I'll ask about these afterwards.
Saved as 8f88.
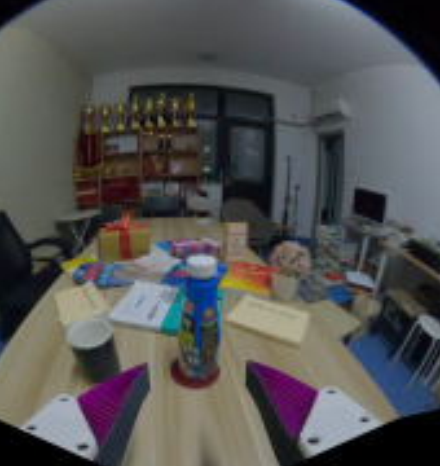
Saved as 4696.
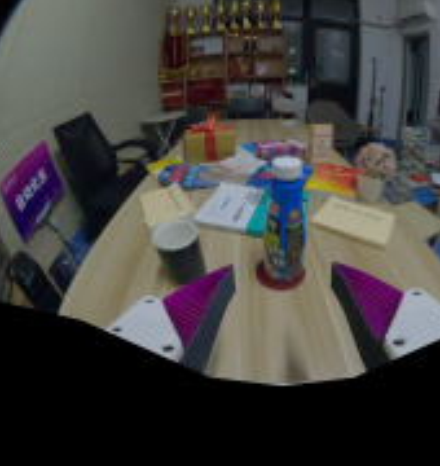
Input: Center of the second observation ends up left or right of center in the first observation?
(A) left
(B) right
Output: (A)
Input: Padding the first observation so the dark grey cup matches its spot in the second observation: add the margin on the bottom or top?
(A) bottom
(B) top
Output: (A)
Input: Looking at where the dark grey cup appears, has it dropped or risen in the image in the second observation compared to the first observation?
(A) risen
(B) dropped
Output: (A)
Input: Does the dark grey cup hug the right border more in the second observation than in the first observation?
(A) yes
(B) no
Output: (A)
